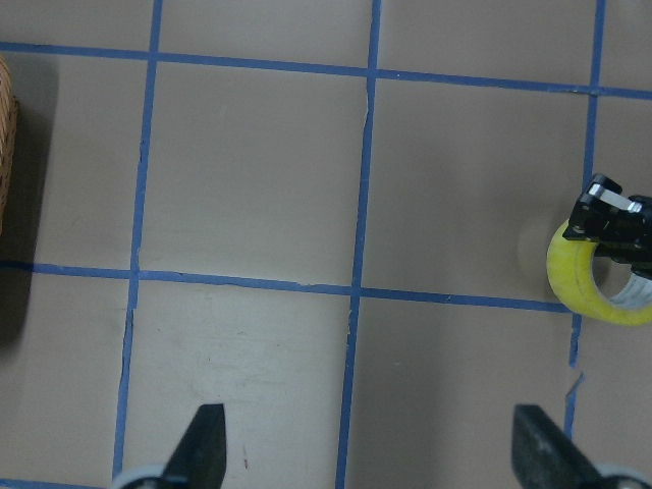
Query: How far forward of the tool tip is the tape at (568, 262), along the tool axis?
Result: ~29 centimetres
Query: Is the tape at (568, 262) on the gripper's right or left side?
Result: right
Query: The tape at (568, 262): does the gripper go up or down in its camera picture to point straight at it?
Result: up
